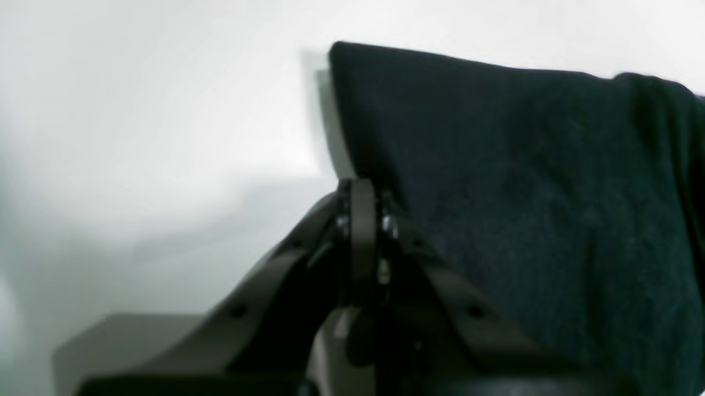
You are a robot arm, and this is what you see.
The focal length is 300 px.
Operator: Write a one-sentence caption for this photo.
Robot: A black gripper reaches towards a dark piece of fabric on a pale surface.
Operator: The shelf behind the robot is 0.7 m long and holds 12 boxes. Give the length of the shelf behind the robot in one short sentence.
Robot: The shelf behind the robot is 0.7 m long.
Operator: Say the depth of point (x=507, y=80). Answer in cm.
Robot: Point (x=507, y=80) sits about 16.3 cm away.
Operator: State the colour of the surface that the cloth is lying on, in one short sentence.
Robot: The surface is white.
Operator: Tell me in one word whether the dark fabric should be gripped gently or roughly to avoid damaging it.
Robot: Gently
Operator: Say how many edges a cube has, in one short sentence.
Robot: A cube has 12 edges.
